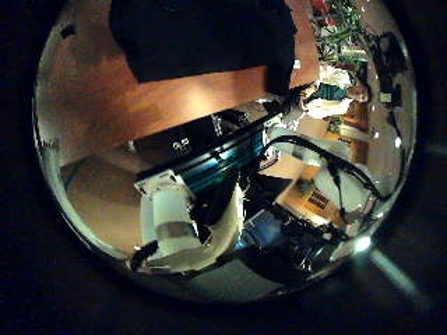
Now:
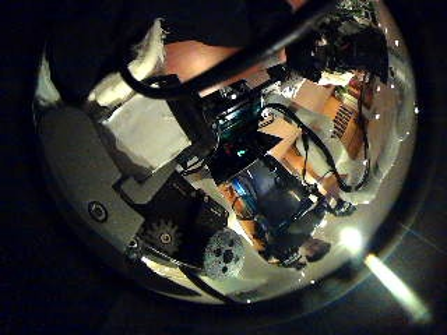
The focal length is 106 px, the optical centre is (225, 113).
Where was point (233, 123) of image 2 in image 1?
[230, 164]
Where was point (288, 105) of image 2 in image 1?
[297, 134]
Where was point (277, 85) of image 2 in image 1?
[279, 118]
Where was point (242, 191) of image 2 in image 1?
[239, 244]
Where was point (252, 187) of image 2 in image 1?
[252, 239]
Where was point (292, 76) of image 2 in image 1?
[291, 110]
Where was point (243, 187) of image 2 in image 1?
[241, 240]
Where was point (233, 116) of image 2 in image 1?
[230, 155]
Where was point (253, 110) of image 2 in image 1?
[253, 148]
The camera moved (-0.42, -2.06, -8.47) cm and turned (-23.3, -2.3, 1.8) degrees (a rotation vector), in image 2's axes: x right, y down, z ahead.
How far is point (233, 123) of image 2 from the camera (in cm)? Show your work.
In image 1: (230, 164)
Lens distortion: small
With the camera's turn undone = (230, 164) rotated by (23.3, 2.3, -1.8) degrees = (234, 117)
Parallax in y = 117 − 123 = -6 px, too small to triangulate
Estimated depth ≈ 47.1 cm
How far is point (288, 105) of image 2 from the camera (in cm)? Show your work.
In image 1: (297, 134)
Lens distortion: too large to triangulate
Estimated depth ≈ 40.3 cm
